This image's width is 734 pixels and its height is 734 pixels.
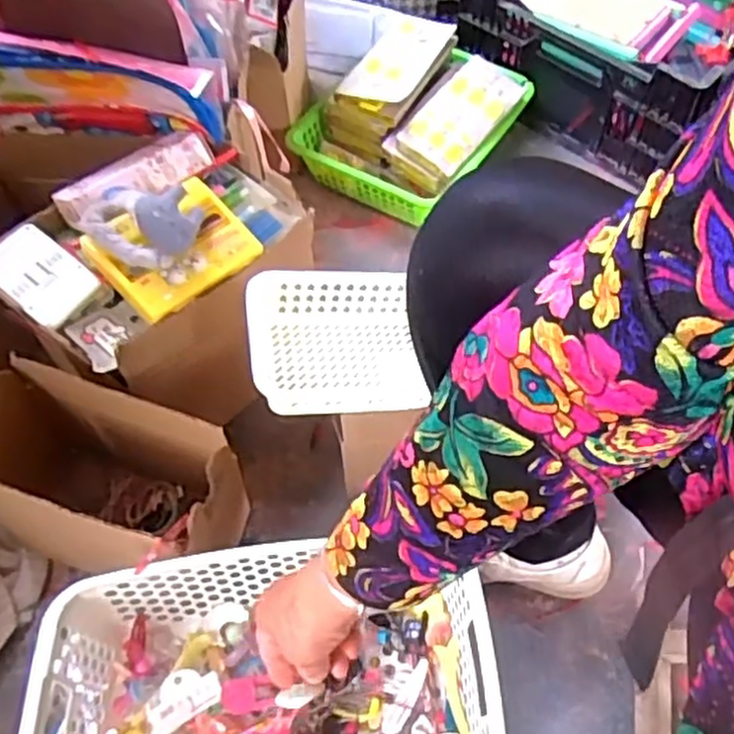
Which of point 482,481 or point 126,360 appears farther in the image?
point 126,360

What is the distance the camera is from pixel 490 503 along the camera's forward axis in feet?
1.15

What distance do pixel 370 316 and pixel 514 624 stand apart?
33.2cm

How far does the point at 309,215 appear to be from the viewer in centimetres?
69.7

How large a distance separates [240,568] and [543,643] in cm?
31.4

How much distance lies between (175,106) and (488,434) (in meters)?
0.53

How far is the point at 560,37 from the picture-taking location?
0.98 m

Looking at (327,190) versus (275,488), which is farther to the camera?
(327,190)

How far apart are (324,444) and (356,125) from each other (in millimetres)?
449

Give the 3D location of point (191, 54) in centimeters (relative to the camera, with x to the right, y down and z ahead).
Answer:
(-16.2, -31.0, 75.5)

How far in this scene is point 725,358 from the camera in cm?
23.9

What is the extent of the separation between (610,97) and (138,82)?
0.64 meters

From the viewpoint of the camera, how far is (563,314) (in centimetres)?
28.9

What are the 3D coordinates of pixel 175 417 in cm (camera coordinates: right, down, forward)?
(-14.7, 4.2, 62.8)

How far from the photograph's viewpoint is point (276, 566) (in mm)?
556

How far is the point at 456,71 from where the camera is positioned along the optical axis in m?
1.00

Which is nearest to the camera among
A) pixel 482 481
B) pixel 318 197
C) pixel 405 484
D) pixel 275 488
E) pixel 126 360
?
pixel 482 481

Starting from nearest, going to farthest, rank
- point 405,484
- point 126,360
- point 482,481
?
point 482,481, point 405,484, point 126,360

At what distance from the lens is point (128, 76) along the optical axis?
0.69 metres

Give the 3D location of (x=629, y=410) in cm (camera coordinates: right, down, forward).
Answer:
(11.1, 1.8, 28.1)

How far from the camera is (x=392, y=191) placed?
93.3cm

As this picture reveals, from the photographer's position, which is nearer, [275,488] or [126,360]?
[126,360]
